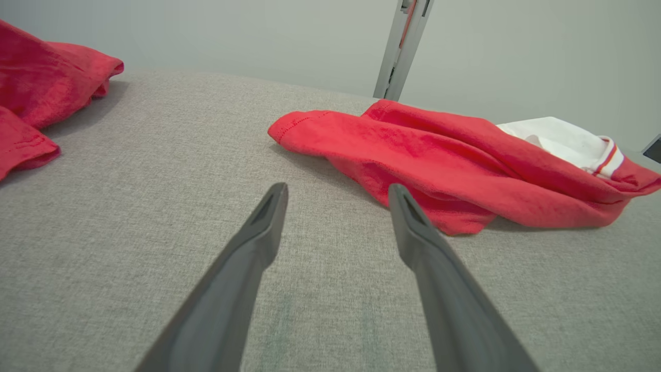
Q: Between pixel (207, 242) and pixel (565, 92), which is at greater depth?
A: pixel (565, 92)
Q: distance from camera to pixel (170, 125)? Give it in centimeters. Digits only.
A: 25
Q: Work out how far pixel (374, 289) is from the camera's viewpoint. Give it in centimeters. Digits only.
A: 16
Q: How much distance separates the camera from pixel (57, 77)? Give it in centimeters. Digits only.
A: 20
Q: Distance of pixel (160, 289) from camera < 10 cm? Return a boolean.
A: False
